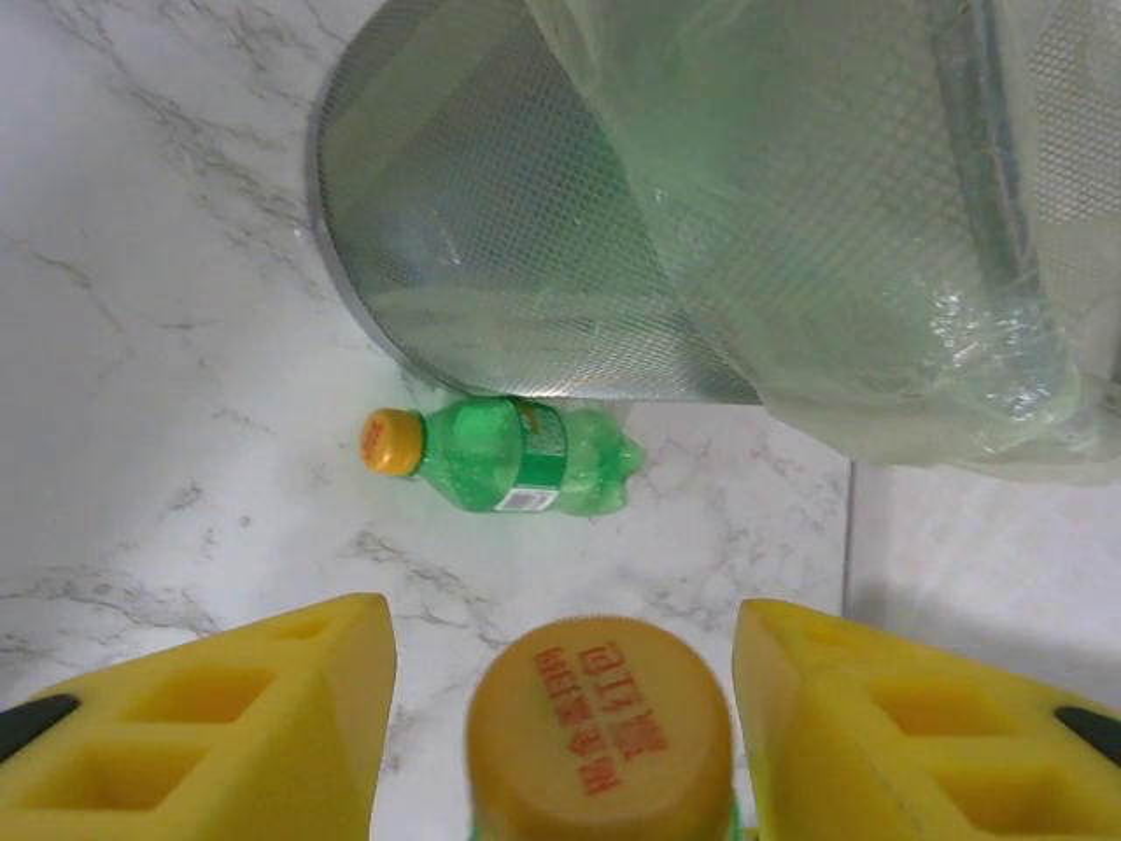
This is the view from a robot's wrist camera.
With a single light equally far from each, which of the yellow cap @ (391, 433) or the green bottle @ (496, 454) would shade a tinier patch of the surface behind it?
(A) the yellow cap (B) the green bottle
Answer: (A) the yellow cap
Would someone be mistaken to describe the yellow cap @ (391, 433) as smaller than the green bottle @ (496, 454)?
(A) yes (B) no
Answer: (B) no
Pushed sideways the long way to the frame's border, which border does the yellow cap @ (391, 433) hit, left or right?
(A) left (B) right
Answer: (B) right
